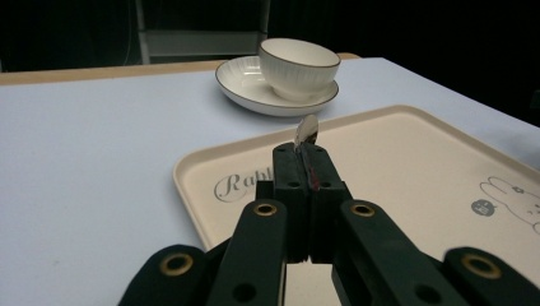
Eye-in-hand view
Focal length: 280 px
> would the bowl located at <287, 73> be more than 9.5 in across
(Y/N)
N.
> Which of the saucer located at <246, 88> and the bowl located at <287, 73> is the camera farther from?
The saucer.
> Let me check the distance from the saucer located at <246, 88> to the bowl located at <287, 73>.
About 0.088 m.
